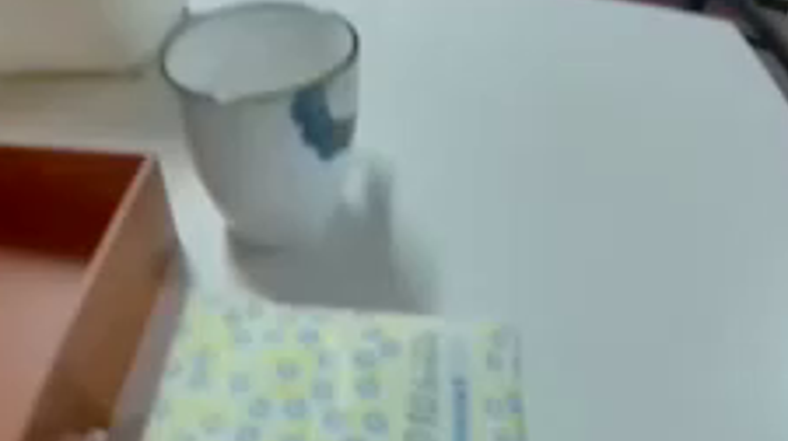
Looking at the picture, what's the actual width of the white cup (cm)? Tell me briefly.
About 6.2 centimetres.
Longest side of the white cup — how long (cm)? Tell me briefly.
around 10.8 centimetres
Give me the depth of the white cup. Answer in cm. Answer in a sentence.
I'd estimate 24.4 centimetres.
